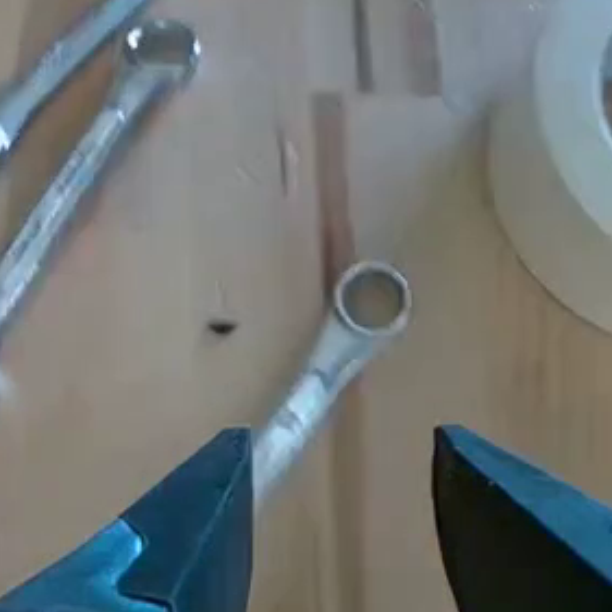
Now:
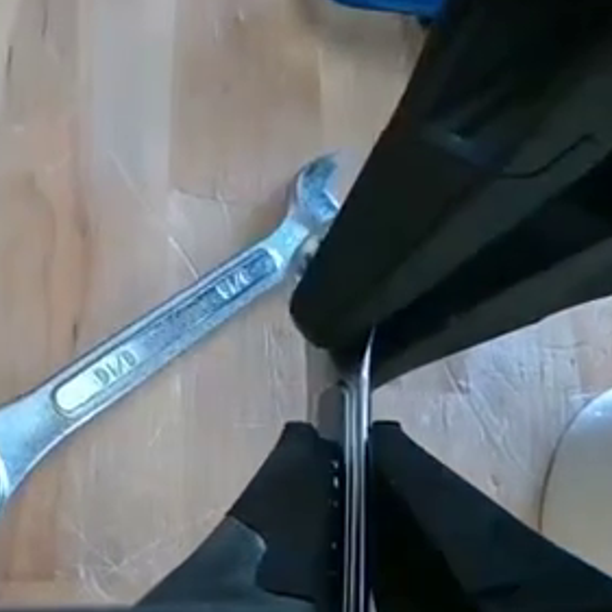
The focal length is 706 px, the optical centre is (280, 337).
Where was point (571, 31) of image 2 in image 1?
out of view
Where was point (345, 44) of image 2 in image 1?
out of view
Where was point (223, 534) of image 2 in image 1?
on the gripper
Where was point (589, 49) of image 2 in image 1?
out of view
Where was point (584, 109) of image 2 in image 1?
out of view
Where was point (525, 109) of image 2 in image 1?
out of view
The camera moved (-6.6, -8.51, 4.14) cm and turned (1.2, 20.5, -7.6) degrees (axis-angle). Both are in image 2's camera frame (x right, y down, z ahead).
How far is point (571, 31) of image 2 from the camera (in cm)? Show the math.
In image 1: out of view, so can't triangulate
Estimated depth ≈ 9.4 cm
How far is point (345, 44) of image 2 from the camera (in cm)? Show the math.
In image 1: out of view, so can't triangulate
Estimated depth ≈ 20.9 cm
